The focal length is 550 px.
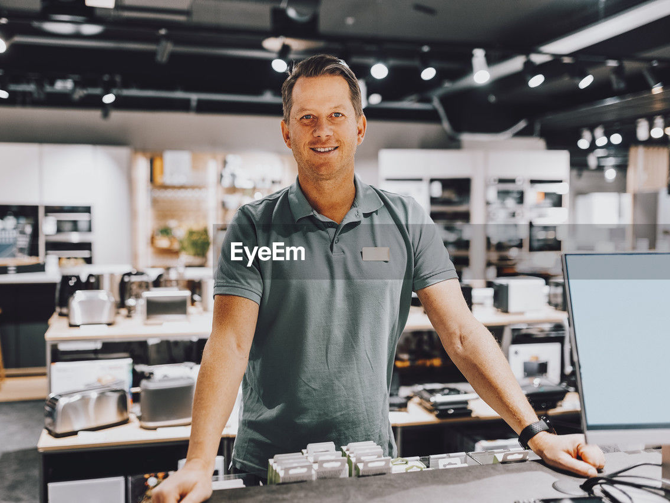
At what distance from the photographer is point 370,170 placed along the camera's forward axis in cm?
871

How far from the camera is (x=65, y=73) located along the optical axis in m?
6.35

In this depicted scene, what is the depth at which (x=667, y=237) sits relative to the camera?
7001 mm

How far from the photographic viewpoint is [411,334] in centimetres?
369

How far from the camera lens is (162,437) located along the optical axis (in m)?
2.63

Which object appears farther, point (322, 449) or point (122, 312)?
point (122, 312)

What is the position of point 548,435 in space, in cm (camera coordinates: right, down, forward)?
(44, 38, 113)

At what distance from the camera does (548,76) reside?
5462 millimetres

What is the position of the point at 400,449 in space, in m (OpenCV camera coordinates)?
(0.38, 1.14, 3.18)

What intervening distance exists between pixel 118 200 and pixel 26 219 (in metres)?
1.13

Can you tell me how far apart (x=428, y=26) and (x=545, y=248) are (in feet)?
12.9

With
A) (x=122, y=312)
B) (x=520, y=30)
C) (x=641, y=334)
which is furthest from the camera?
(x=520, y=30)

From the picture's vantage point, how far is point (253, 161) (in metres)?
7.97

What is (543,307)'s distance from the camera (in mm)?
3763

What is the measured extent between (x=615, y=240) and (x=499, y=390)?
8.05 m

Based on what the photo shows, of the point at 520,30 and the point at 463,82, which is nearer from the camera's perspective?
the point at 520,30

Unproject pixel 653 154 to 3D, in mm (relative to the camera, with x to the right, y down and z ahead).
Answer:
(4104, -1247, 7152)

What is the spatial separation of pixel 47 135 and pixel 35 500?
18.8 feet

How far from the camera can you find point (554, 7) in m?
5.17

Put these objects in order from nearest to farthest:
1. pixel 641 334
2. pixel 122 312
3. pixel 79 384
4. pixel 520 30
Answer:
pixel 641 334 → pixel 79 384 → pixel 122 312 → pixel 520 30

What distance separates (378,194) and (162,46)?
3815 mm

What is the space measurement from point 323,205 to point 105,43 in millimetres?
5997

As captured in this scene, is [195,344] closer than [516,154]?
Yes
